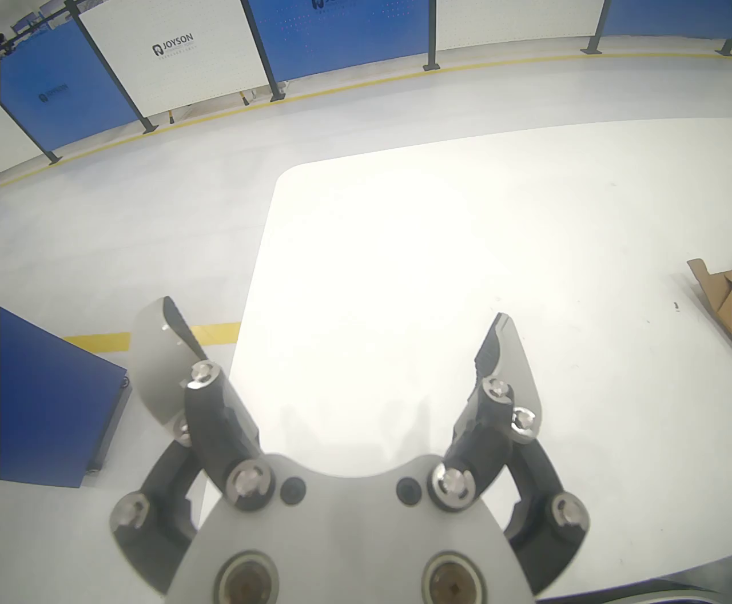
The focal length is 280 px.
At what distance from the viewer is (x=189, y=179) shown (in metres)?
2.060

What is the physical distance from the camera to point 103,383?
0.907m

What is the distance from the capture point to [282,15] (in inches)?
84.88

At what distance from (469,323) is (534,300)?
0.253 feet

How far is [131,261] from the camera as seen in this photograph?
5.302 ft

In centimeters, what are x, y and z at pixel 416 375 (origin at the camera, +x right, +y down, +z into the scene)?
(5.9, 7.1, 26.5)

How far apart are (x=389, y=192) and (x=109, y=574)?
4.257 feet

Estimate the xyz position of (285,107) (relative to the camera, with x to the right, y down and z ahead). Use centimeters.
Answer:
(-67.7, -186.7, 255.8)

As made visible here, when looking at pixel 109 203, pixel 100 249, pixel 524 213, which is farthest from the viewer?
pixel 109 203

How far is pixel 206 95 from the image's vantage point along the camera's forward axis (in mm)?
2735

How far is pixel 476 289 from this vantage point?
1.016 ft

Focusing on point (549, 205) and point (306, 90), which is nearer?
point (549, 205)

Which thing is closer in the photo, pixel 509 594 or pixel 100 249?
pixel 509 594

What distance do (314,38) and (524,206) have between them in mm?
3020

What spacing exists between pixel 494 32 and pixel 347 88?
138.0cm

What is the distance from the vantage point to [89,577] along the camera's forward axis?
0.709m

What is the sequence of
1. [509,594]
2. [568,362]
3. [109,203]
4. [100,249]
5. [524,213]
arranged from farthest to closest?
[109,203] → [100,249] → [524,213] → [568,362] → [509,594]

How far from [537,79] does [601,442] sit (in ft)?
9.597

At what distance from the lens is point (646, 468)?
193 mm

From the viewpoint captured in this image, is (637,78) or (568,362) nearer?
(568,362)

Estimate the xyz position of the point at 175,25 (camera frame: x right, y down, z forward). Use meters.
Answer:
(-1.570, -2.412, 2.150)

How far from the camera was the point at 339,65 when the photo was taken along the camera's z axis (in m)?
2.534

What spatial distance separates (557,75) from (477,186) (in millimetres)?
2750
